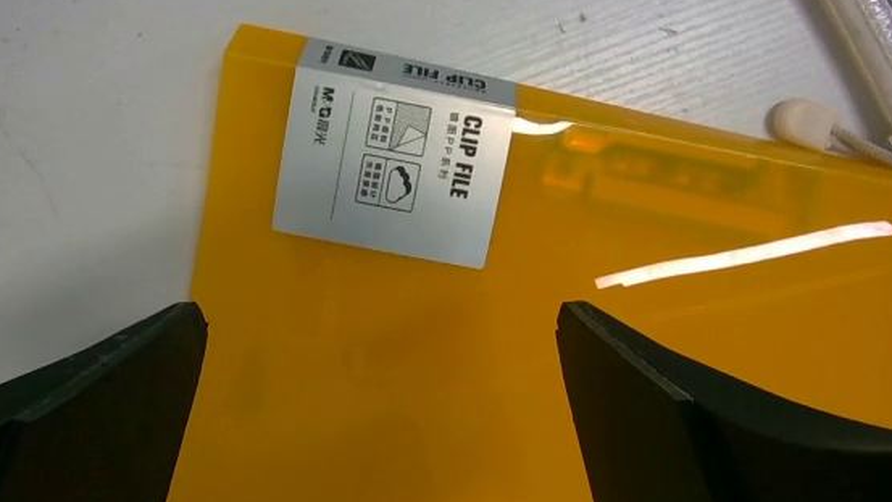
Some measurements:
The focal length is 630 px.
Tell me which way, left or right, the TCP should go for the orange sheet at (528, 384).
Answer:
right
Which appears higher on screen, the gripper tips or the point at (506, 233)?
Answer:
the point at (506, 233)
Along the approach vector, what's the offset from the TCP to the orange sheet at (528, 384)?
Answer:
approximately 19 mm
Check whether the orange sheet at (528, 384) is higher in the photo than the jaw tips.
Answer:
no
